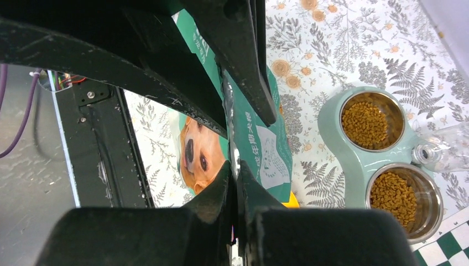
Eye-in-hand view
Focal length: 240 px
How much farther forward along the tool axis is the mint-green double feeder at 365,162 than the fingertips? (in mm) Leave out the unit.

154

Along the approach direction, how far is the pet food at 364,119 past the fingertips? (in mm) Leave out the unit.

240

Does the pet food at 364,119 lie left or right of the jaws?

right

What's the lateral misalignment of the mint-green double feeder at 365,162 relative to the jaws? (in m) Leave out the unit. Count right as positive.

+0.231

